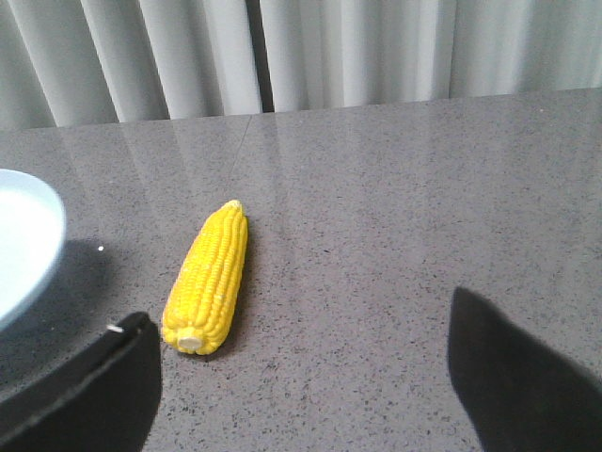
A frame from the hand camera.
Prompt: Out of the plate and the corn, which is closer in? Reply in plain English.
Response: The nearer one is the corn.

Prompt: Is the corn small enough across to fit a 0.8 inches opening?
Response: No

